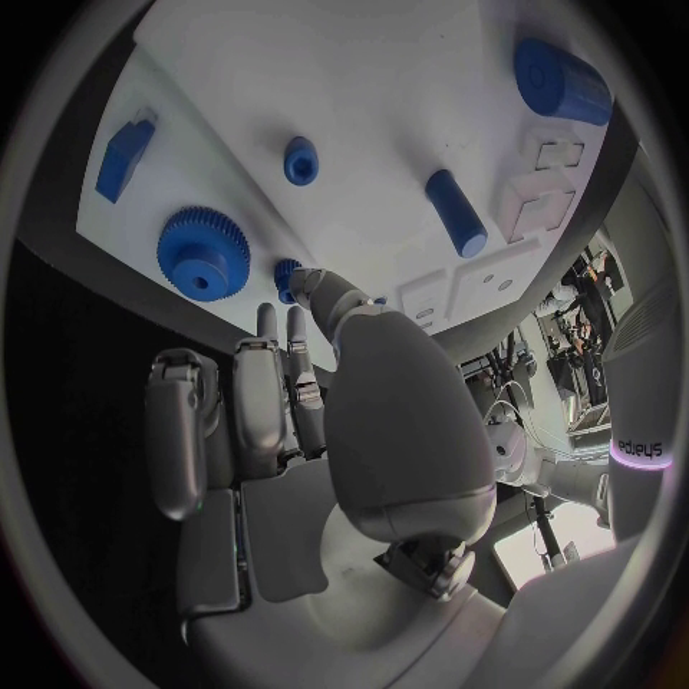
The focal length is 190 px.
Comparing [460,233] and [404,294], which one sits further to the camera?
[404,294]

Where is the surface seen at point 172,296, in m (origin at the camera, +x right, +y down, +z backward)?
(-0.142, -0.032, -0.127)

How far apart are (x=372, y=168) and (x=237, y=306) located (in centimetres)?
13.7

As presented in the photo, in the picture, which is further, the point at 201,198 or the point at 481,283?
the point at 481,283

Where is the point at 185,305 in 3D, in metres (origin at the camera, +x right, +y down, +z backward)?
(-0.137, -0.028, -0.140)

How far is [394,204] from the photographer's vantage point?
9.2cm

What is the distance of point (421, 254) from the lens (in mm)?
145

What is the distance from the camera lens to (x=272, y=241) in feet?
0.365

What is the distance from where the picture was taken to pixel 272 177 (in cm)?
6.9

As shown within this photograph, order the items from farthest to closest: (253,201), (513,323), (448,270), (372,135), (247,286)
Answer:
(513,323), (448,270), (247,286), (253,201), (372,135)

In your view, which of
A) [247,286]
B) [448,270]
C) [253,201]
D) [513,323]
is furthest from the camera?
[513,323]

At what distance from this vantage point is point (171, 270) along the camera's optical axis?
0.091 metres

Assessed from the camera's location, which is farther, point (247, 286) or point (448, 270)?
point (448, 270)

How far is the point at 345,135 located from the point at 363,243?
60 mm

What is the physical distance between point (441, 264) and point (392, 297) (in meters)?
0.056

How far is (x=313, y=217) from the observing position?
0.301 feet

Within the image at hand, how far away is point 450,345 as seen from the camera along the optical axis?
0.410 metres

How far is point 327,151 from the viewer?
0.065 m

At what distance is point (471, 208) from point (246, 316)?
0.182 m

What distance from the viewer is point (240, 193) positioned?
0.080 meters

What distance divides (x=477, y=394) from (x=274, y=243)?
5.773 feet

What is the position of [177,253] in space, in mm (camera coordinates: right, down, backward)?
(-94, -42, -84)
